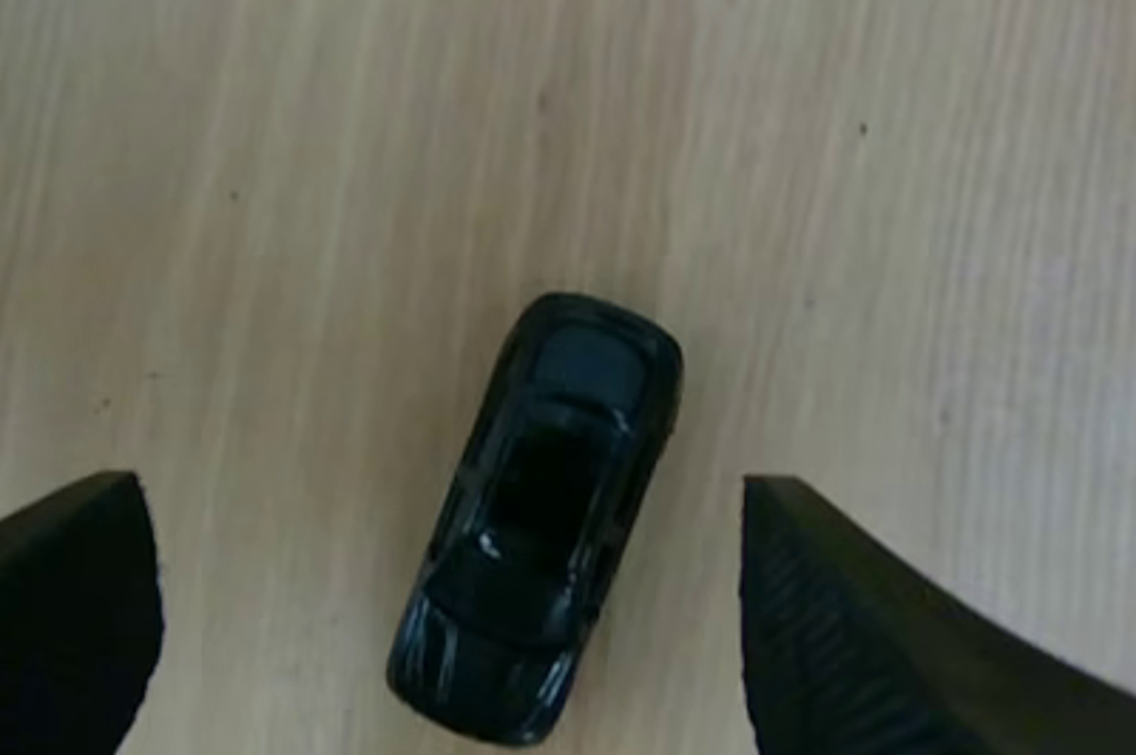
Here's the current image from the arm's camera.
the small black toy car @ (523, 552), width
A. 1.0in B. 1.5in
A
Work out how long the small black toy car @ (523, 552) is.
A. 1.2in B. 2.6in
B
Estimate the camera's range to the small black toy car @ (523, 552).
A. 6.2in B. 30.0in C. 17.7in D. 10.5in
A
